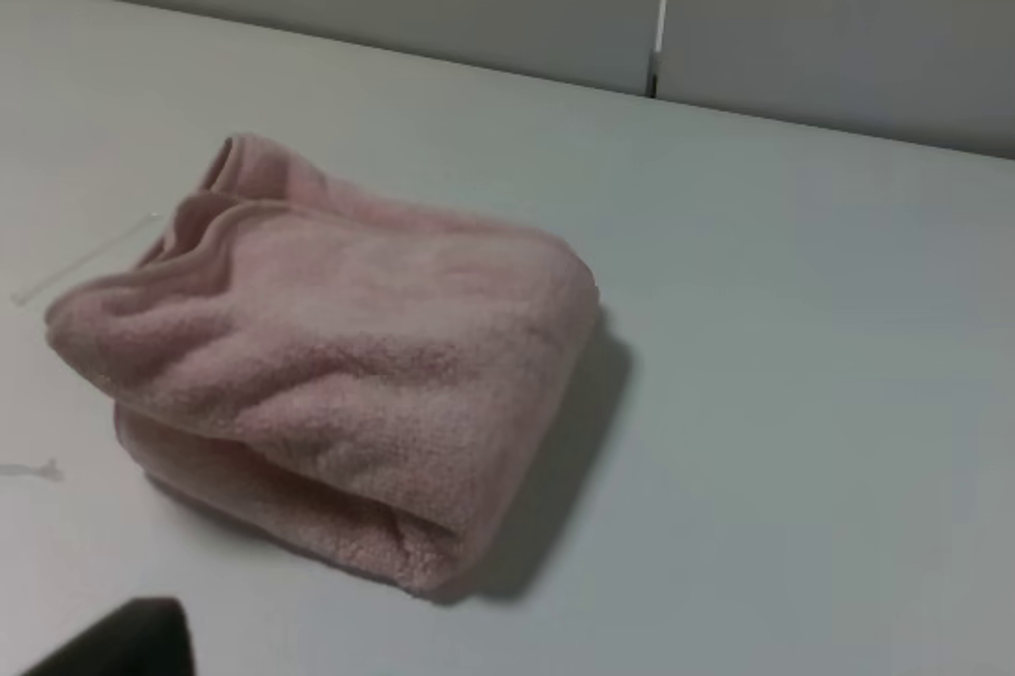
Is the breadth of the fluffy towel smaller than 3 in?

no

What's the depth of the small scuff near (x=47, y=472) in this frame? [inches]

18.2

